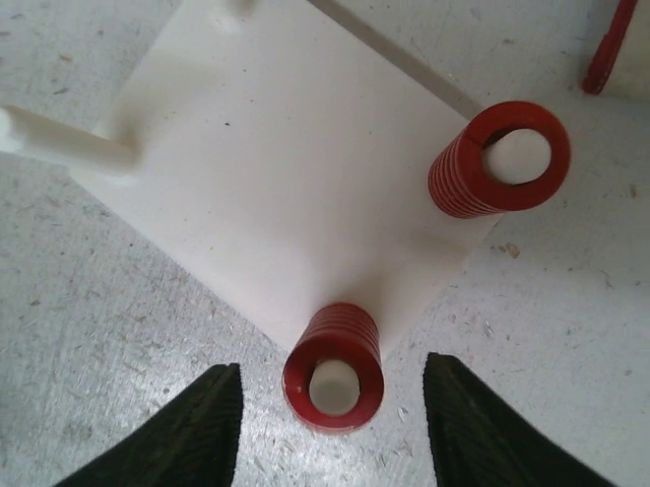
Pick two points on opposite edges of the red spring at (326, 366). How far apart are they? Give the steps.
Actual span ≈ 2.7 cm
Edges: (284, 366), (380, 366)
Span in the image = 380 - 284 = 96 px
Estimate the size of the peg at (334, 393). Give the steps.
Actual span ≈ 1.5 cm
Edges: (334, 360), (334, 415)
Span in the image = 415 - 360 = 55 px
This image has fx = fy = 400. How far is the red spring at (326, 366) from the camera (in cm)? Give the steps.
Depth = focal length · actual span / span in the image = 400 · 2.7 / 96 = 11.2 cm
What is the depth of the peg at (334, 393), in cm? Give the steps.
Depth = focal length · actual span / span in the image = 400 · 1.5 / 55 = 10.9 cm
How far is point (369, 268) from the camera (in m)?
0.16
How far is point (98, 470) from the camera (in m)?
0.05
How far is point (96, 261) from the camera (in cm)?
18.6
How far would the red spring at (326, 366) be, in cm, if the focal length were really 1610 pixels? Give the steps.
Depth = focal length · actual span / span in the image = 1610 · 2.7 / 96 = 45.3 cm
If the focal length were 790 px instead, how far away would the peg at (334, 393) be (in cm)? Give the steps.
Depth = focal length · actual span / span in the image = 790 · 1.5 / 55 = 21.5 cm
